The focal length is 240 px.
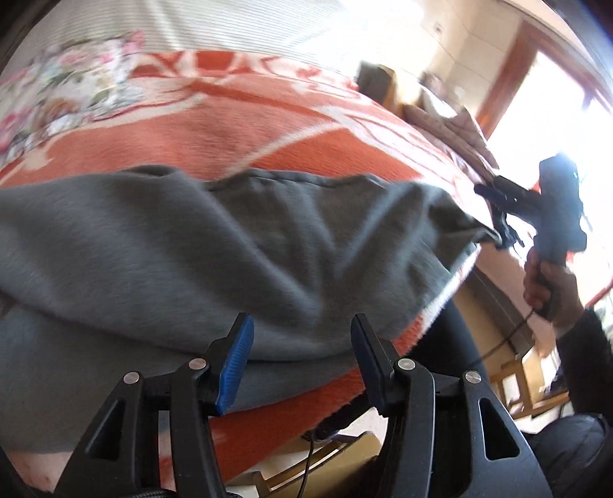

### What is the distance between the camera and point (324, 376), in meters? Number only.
0.155

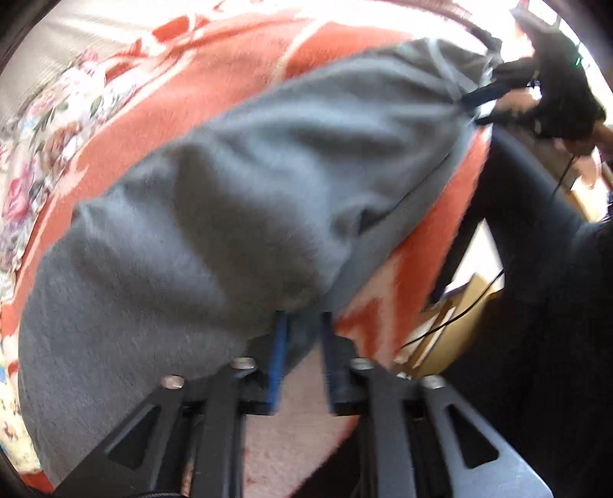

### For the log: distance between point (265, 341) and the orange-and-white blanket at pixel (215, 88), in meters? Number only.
0.302

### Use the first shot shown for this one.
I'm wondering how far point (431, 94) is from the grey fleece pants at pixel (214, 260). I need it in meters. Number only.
1.723

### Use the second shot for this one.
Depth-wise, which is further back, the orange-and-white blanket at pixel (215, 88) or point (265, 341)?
orange-and-white blanket at pixel (215, 88)

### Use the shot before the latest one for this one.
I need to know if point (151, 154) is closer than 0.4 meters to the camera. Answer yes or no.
Yes

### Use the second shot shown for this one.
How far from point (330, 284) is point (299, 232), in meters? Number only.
0.035

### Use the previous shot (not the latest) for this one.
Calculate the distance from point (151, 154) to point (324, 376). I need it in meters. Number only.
0.302

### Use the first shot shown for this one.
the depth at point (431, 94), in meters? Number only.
1.121

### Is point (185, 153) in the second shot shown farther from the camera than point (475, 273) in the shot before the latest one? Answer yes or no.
No

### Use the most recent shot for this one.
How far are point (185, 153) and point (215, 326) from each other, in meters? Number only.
0.125

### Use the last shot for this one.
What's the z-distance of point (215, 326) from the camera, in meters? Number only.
0.133

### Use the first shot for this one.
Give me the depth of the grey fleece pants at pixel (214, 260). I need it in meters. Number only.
0.162

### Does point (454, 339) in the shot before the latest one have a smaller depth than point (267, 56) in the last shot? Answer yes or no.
No

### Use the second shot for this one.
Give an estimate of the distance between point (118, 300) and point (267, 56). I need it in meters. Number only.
0.343

